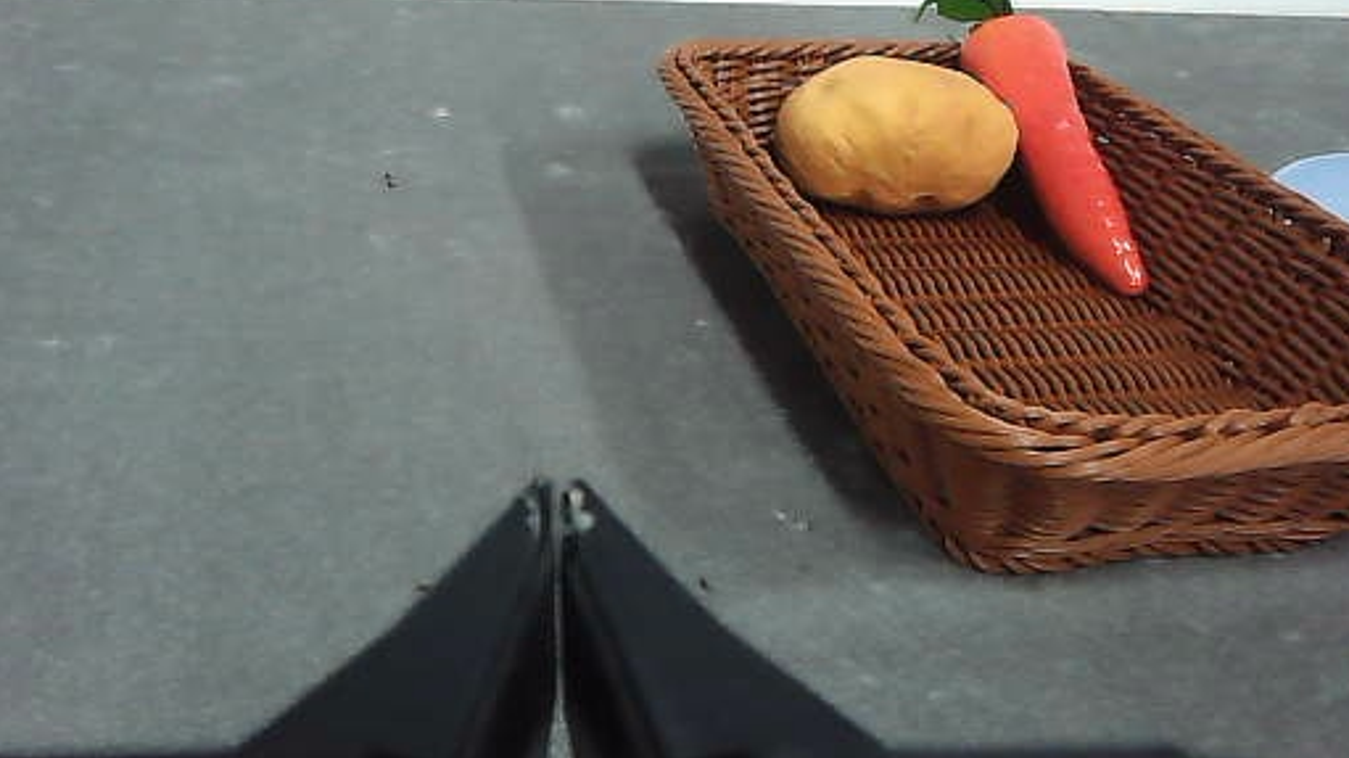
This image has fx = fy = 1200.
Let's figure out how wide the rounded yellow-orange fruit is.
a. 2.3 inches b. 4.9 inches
a.
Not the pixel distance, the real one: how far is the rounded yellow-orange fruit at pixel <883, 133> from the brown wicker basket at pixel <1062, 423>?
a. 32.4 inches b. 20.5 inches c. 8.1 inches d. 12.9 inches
c.
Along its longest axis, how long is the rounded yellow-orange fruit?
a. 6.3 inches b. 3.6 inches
b.
